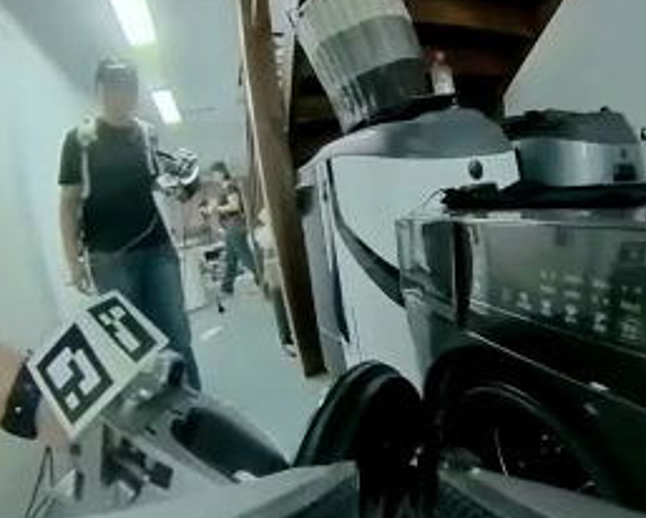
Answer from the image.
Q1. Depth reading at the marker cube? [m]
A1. 0.24 m

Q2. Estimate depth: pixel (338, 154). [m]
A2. 1.03 m

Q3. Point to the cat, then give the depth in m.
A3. I don't see any cat in this image.

